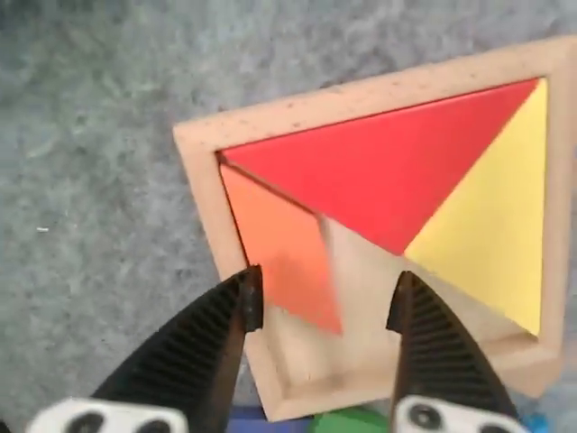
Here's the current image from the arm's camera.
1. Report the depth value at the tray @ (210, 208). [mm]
138 mm
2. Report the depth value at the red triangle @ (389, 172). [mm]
140 mm
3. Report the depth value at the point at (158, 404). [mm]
78 mm
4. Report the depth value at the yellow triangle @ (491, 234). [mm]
153 mm
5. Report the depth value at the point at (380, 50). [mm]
134 mm
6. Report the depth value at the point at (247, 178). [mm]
135 mm
